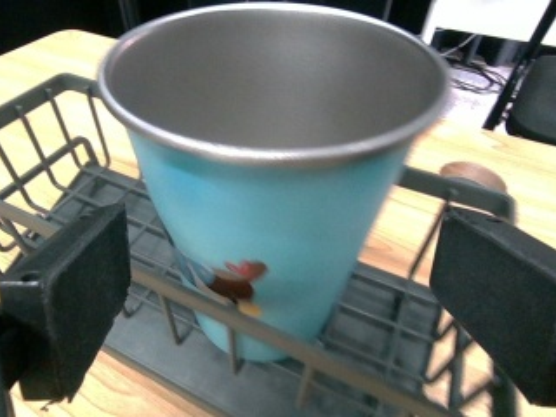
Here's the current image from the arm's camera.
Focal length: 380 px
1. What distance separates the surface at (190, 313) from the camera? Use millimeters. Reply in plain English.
The surface at (190, 313) has a depth from the camera of 193 millimeters.
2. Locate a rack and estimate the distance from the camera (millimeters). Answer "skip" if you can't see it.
(6, 160), 181 millimeters
